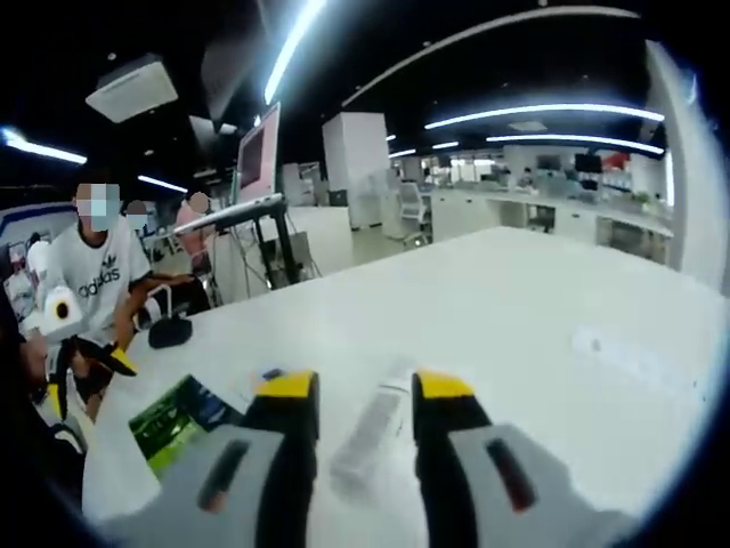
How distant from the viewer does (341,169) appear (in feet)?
13.39

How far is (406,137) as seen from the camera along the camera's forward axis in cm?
471.1

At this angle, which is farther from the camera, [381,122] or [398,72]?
[381,122]

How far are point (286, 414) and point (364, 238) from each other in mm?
3914

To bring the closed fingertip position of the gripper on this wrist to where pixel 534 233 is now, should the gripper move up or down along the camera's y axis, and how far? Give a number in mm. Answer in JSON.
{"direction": "up", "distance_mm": 181}

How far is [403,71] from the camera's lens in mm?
2546

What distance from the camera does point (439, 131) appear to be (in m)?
4.34

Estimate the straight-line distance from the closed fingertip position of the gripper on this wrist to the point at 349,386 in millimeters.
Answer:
104

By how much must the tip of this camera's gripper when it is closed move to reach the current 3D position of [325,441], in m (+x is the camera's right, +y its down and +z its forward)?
(-0.041, 0.079, 0.025)

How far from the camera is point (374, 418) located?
172 mm

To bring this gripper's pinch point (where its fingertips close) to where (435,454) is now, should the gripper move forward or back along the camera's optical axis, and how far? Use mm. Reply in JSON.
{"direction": "back", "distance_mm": 68}

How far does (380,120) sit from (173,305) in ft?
14.69

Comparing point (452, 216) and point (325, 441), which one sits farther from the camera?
point (452, 216)

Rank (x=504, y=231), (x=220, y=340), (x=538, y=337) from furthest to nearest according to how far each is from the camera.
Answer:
(x=504, y=231), (x=220, y=340), (x=538, y=337)

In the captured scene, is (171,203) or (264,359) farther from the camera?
(171,203)

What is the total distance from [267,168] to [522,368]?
2.038 ft

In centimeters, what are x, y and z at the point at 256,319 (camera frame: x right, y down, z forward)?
(-17.5, 7.9, 35.7)

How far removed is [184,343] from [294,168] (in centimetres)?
496.7

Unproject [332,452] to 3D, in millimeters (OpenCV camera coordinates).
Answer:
(-24, 138, 142)

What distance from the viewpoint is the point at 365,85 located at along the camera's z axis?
2977mm

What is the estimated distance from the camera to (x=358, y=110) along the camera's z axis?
12.802 ft

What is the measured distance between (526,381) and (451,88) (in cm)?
434.4

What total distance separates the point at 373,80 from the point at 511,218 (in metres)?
2.82

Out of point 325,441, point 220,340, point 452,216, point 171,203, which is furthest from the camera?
point 171,203

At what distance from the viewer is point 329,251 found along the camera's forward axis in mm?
1972

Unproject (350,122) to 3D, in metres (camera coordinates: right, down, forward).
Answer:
(-0.236, -2.702, 3.789)

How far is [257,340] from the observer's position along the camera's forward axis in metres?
0.30
